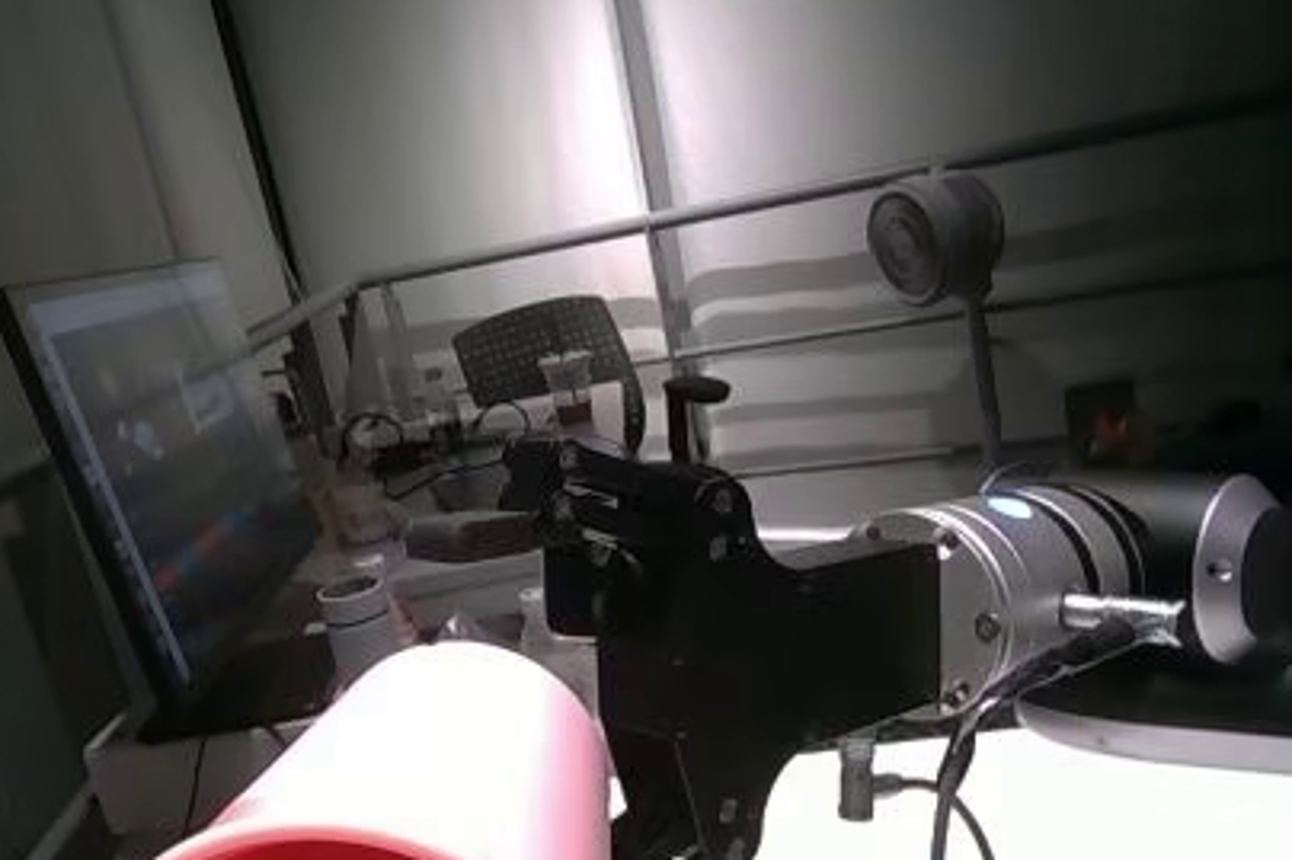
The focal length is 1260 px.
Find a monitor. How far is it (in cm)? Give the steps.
Location: (132, 362)
Edge pixels: (103, 280), (242, 637)
Size in the image = √((242 - 103)² + (637 - 280)²) = 383 px
Physical size ≈ 34.7 cm
Depth = focal length × physical size / size in the image = 1260 × 34.7 / 383 = 114.2 cm
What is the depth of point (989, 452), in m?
2.930
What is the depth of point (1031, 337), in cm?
308.2
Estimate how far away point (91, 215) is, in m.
2.033
